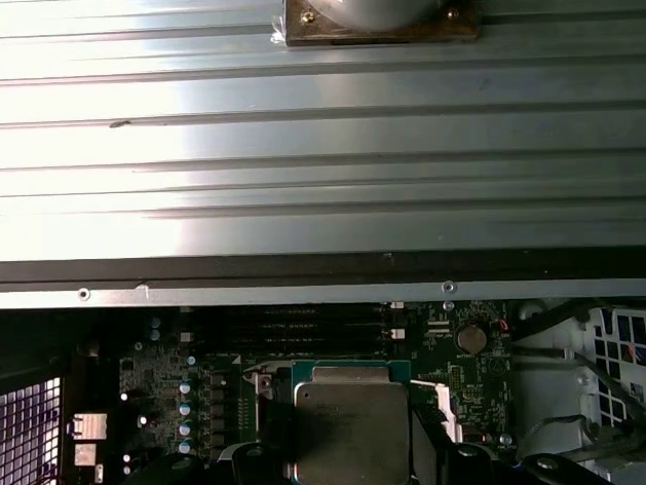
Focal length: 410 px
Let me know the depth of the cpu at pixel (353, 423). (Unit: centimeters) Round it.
about 13 centimeters
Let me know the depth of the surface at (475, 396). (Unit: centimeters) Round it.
about 29 centimeters
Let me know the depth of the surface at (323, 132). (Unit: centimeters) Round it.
about 34 centimeters
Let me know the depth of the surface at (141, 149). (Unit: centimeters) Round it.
about 34 centimeters
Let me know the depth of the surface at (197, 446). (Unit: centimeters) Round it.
about 29 centimeters
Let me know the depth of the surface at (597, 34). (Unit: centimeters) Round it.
about 34 centimeters
